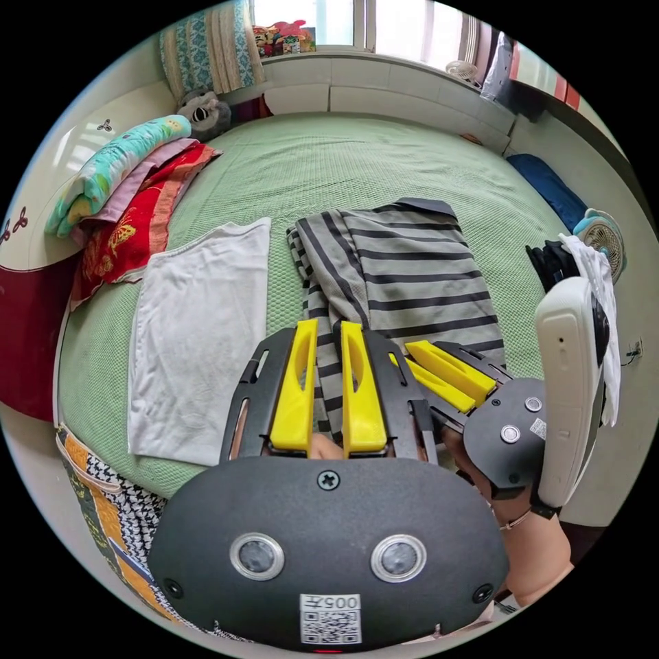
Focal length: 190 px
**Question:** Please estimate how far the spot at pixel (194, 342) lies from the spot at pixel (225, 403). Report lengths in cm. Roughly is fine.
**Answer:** 11 centimetres

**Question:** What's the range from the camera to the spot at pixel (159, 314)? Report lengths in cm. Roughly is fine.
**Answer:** 27 centimetres

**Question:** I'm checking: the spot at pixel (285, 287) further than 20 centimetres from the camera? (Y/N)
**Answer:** Y

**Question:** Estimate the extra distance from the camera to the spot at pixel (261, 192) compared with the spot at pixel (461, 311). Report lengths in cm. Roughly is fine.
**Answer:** 12 centimetres

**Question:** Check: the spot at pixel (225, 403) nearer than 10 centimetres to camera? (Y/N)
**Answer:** N

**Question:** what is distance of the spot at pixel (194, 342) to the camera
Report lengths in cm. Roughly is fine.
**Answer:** 26 centimetres

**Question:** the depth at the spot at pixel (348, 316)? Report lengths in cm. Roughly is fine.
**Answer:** 25 centimetres

